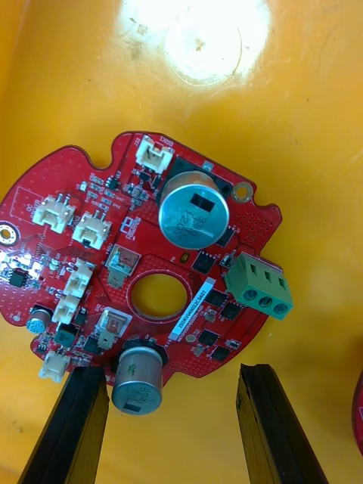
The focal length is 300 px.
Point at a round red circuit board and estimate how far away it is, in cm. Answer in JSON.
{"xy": [144, 257], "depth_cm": 9.1}
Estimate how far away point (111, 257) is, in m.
0.09
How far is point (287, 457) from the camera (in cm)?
6.8
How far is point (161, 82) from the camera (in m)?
0.08
